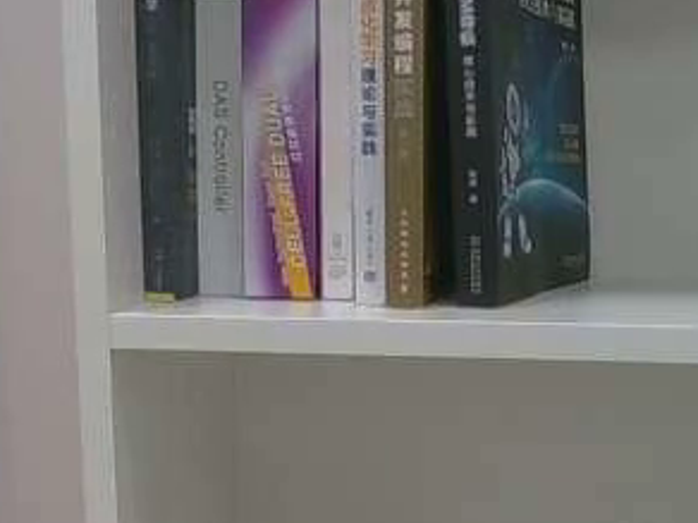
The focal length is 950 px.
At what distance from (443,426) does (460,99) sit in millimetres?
289

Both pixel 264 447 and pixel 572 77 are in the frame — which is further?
pixel 264 447

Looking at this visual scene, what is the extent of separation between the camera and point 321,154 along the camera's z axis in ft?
1.70

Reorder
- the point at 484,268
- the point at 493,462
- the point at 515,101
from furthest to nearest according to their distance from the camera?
the point at 493,462 > the point at 515,101 > the point at 484,268

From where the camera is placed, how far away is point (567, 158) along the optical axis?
0.62 m

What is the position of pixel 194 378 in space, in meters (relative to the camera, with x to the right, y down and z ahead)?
(-0.101, 0.078, 0.615)

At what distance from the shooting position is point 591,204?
662mm

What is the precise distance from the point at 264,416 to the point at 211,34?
0.30m

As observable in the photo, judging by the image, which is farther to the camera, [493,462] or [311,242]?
[493,462]

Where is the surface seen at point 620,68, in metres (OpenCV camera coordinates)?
(0.186, -0.132, 0.654)

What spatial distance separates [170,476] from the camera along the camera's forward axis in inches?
22.35

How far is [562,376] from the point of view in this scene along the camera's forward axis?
67.7 cm

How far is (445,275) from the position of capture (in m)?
0.52

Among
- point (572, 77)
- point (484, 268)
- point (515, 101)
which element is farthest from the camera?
point (572, 77)

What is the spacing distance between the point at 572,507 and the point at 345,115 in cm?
35.6

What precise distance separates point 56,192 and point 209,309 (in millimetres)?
295

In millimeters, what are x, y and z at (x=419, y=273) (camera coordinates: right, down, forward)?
(37, 7, 487)

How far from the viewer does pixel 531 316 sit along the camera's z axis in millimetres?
464

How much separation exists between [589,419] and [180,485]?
0.30 metres

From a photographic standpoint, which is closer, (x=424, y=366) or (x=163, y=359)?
(x=163, y=359)

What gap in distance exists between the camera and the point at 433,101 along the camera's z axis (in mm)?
496

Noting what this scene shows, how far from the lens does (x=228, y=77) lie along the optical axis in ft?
1.75

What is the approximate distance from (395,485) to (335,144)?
0.991 feet
